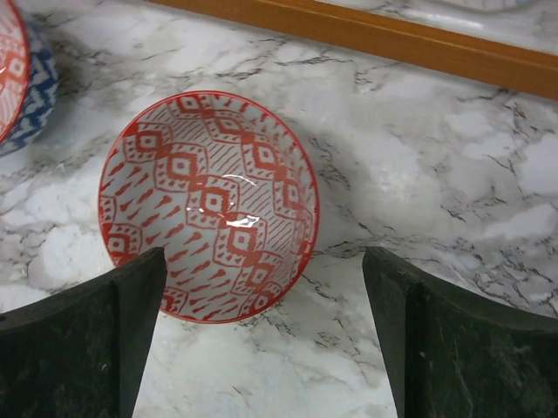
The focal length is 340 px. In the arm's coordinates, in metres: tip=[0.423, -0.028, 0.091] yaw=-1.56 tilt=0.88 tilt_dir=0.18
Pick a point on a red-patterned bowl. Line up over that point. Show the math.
Red-patterned bowl: pixel (207, 180)
Going straight down, the gripper lands at: (284, 240)
Error right in the picture: about -0.052 m
Error up in the picture: about 0.037 m
Picture right, in the arm's axes = (cos(yaw), sin(yaw)) = (cos(-1.56), sin(-1.56)) = (0.011, -1.000)
Picture up, in the arm's axes = (-sin(yaw), cos(yaw)) = (1.000, 0.011)
Move = error right * picture right + error up * picture up = -0.052 * (0.011, -1.000) + 0.037 * (1.000, 0.011) = (0.036, 0.052) m
New position = tip + move = (0.423, -0.028) + (0.036, 0.052) = (0.459, 0.024) m
Length of the move = sqrt(0.036^2 + 0.052^2) = 0.063 m
Lined up before the move (within 0.02 m)? 0.063 >= 0.02, so no
